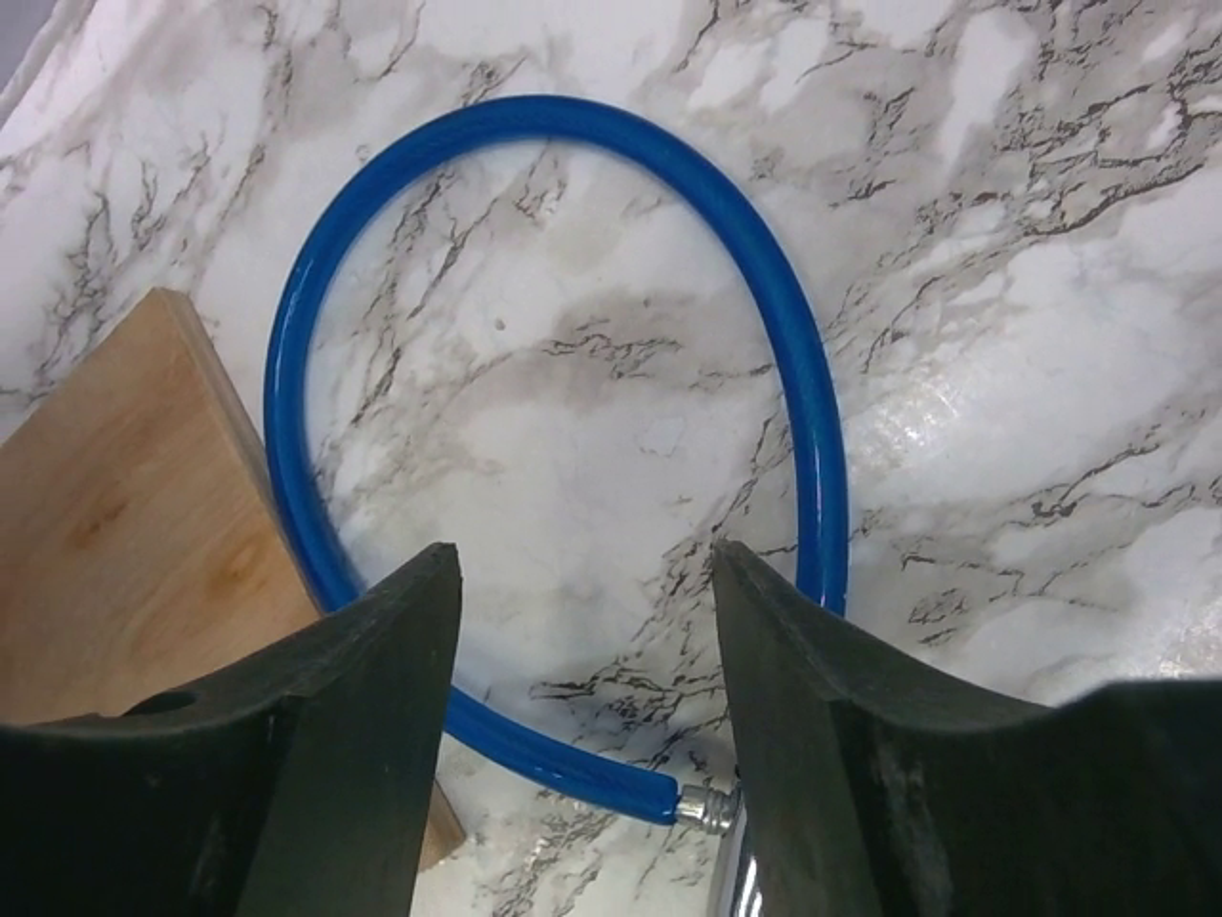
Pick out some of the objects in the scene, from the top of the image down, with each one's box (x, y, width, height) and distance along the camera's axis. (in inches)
- blue hose: [263, 96, 585, 727]; 7.3 in
- wooden board: [0, 290, 317, 434]; 10.5 in

